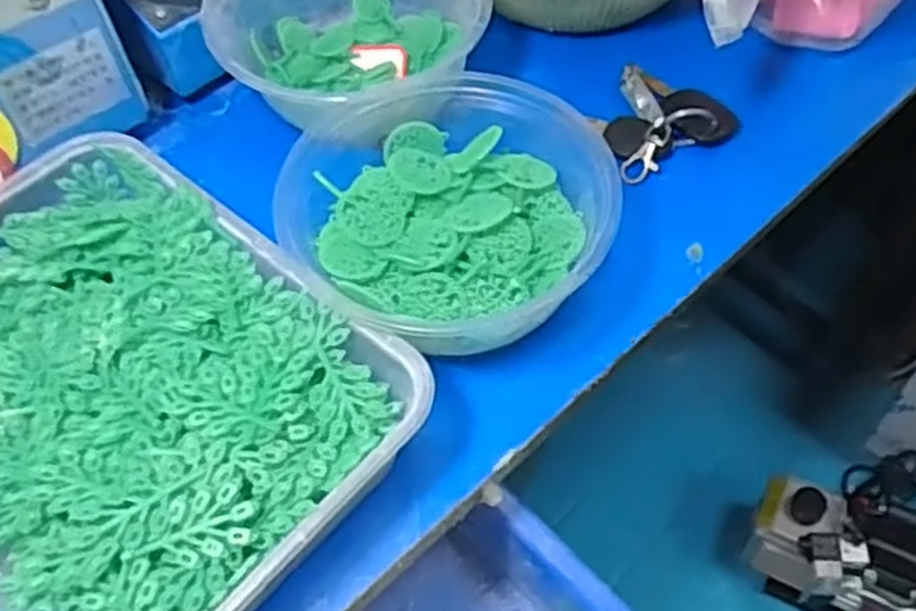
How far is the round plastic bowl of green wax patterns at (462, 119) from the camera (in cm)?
37.6
